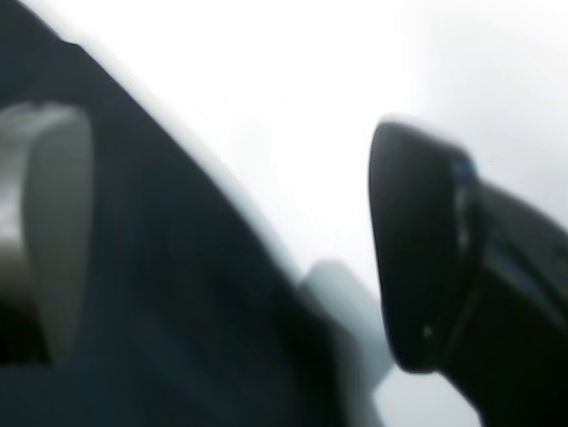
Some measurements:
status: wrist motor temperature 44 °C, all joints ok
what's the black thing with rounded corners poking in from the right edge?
a gripper finger
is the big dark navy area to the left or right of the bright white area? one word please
left
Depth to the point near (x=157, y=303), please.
198 mm
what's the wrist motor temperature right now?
44 °C
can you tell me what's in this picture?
a blurry close-up of a large dark shape against a bright white surface, with gripper fingers poking in from the left and right.
